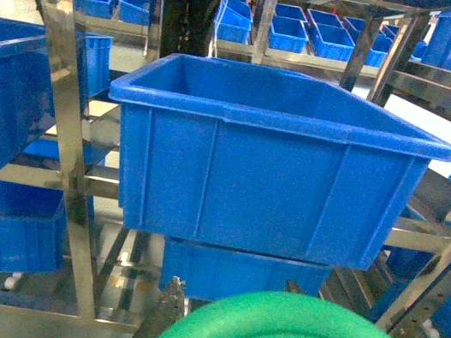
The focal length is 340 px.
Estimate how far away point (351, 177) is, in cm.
36.9
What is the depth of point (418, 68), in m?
0.97
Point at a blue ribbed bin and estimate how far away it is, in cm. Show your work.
Pixel: (270, 174)
Edge pixels: (122, 134), (414, 187)
Size in the image = sqrt((414 - 122)^2 + (187 - 134)^2) = 297 px
Actual size ≈ 32.3 cm
Depth = focal length * actual size / size in the image = 340 * 32.3 / 297 = 37.0 cm
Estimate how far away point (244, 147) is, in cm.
35.7
